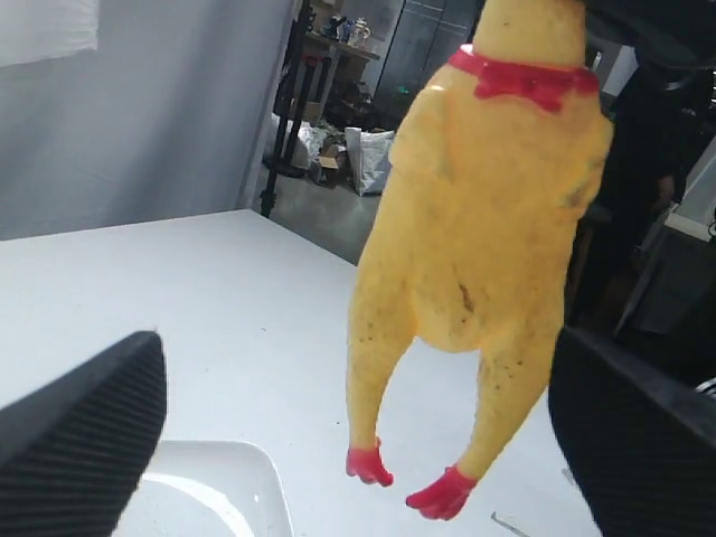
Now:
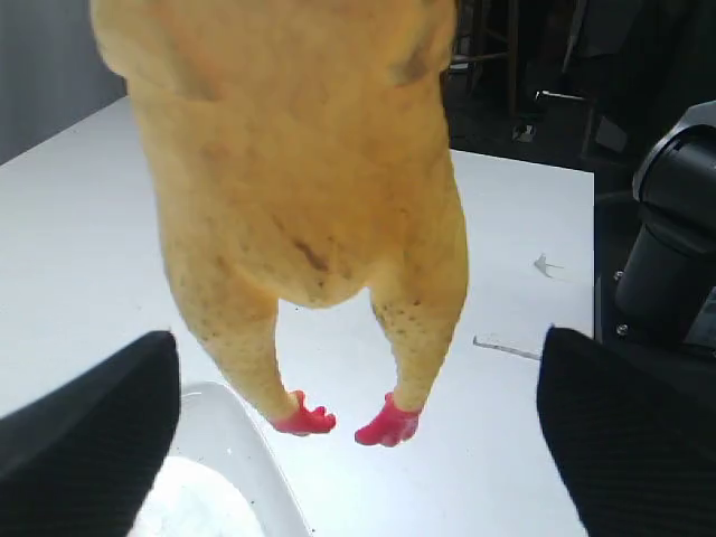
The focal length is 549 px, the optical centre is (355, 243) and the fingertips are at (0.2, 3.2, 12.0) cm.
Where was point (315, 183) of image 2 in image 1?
[489, 250]
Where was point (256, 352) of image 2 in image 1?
[384, 369]
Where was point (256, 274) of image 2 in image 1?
[422, 300]
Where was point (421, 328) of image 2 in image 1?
[512, 389]
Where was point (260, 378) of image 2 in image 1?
[373, 395]
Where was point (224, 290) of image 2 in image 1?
[395, 305]
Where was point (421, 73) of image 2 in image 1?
[576, 204]
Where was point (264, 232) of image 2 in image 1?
[442, 271]
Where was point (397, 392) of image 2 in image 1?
[464, 456]
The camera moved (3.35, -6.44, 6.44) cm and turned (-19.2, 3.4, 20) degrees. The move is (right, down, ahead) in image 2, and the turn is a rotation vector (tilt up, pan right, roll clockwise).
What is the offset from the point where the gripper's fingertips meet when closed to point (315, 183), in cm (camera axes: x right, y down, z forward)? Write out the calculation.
Same point in image 1: (489, 250)
Lens distortion: small
With the camera's turn undone = (489, 250) rotated by (19.2, -3.4, -20) degrees = (424, 20)
Disparity in y = 20 − 183 = -163 px
Pixels from centre = 20 − 243 = -223 px
Depth = (focal length × move down − pixels from centre × move ahead) / disparity = (549 × (-6.44) − (-223) × 6.44) / (-163) = (-3535.56 − (-1436.12)) / (-163) = -2099.44 / (-163) = 12.9 cm
Right of the camera = (x − centre x) × depth / focal length = (315 − 355) × 12.9 / 549 = -0.9 cm
Down from the camera = (y − centre y) × depth / focal length = (183 − 243) × 12.9 / 549 = -1.4 cm
From the fingertips = (right, down, depth) − fingertips = (-0.9, -1.4, 12.9) − (0.2, 3.2, 12.0) = (-1.1, -4.6, 0.9) cm
Is that point where the fingertips would close? no
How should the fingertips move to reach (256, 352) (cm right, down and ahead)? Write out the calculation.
Same point in image 1: (384, 369)
Lens distortion: small
With the camera's turn undone = (384, 369) rotated by (19.2, -3.4, -20) degrees = (360, 175)
Disparity in y = 175 − 352 = -177 px
Pixels from centre = 175 − 243 = -68 px
Depth = (focal length × move down − pixels from centre × move ahead) / disparity = (549 × (-6.44) − (-68) × 6.44) / (-177) = (-3535.56 − (-437.92)) / (-177) = -3097.64 / (-177) = 17.5 cm
Right of the camera = (x − centre x) × depth / focal length = (256 − 355) × 17.5 / 549 = -3.2 cm
Down from the camera = (y − centre y) × depth / focal length = (352 − 243) × 17.5 / 549 = 3.5 cm
From the fingertips = (right, down, depth) − fingertips = (-3.2, 3.5, 17.5) − (0.2, 3.2, 12.0) = (-3.4, 0.3, 5.5) cm
Is that point where the fingertips would close? no
